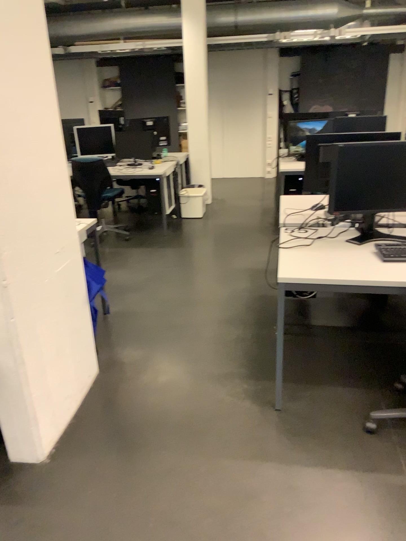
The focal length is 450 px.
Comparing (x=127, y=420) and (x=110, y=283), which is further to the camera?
(x=110, y=283)

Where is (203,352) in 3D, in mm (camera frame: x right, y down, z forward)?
(6, 553, 2803)

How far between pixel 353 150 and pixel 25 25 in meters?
1.66

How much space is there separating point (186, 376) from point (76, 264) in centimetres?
89

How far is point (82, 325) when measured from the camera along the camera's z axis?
246 centimetres

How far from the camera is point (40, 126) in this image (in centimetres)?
191

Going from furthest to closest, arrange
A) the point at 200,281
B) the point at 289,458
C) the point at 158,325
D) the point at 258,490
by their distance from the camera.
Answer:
the point at 200,281 > the point at 158,325 > the point at 289,458 > the point at 258,490

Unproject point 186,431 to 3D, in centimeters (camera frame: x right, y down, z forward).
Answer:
(-8, 80, 215)

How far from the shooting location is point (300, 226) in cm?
275

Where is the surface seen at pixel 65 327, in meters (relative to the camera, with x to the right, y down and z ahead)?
(-0.67, 0.31, 2.20)

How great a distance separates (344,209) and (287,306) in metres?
1.10

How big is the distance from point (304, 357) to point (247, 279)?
4.08 feet

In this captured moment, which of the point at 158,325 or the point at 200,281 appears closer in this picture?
the point at 158,325

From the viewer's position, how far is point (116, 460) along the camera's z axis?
199cm

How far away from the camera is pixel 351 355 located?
8.85 ft

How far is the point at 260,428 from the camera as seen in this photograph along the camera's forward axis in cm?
214

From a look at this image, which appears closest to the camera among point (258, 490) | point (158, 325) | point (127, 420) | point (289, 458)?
point (258, 490)

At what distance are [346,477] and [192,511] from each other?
0.65m

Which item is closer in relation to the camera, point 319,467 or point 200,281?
point 319,467

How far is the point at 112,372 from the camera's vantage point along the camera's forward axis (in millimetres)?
2639

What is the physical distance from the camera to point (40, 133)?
75.4 inches

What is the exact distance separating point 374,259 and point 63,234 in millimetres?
1498

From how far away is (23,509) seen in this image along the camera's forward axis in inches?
69.7
